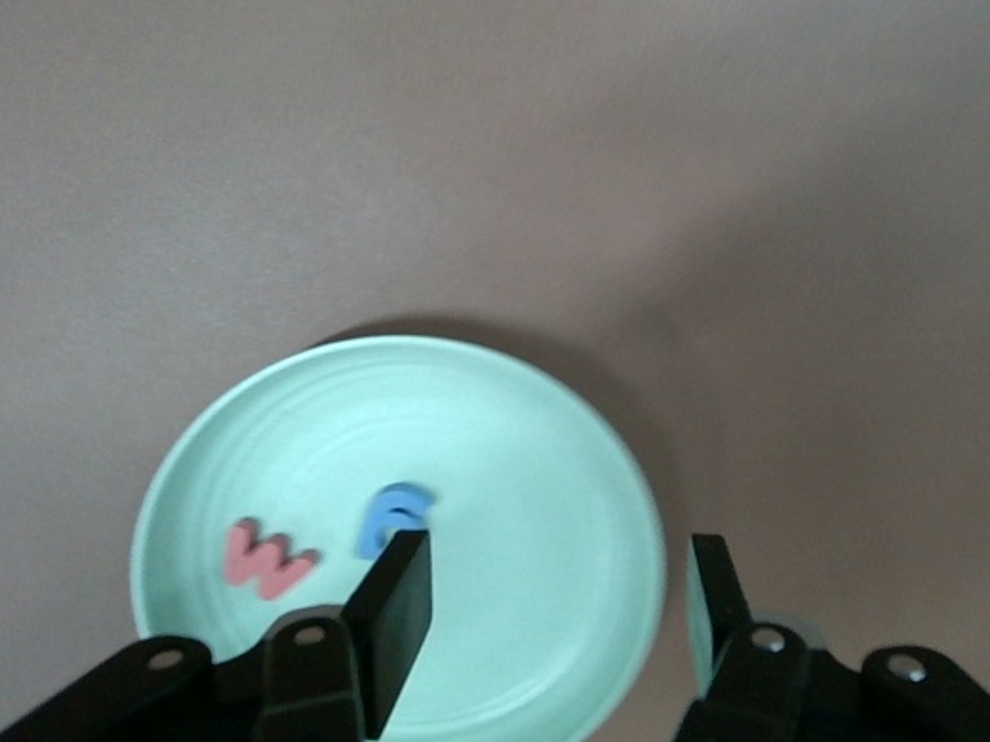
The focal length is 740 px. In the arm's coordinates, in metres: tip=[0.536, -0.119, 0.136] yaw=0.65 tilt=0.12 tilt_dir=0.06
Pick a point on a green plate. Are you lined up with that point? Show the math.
Green plate: at (505, 457)
Where the gripper would land: (546, 420)
Offset right in the picture ≈ -0.017 m
Offset up in the picture ≈ -0.017 m
Picture right, in the arm's axes = (cos(yaw), sin(yaw)) = (cos(0.65), sin(0.65)) = (0.796, 0.605)
Picture up, in the arm's axes = (-sin(yaw), cos(yaw)) = (-0.605, 0.796)
Move = offset right * picture right + offset up * picture up = -0.017 * (0.796, 0.605) + (-0.017) * (-0.605, 0.796) = (-0.003, -0.024) m
New position = tip + move = (0.536, -0.119) + (-0.003, -0.024) = (0.533, -0.143) m
Distance to move = sqrt((-0.003)^2 + (-0.024)^2) = 0.024 m
Lined up (within 0.02 m)? 0.024 >= 0.02, so no
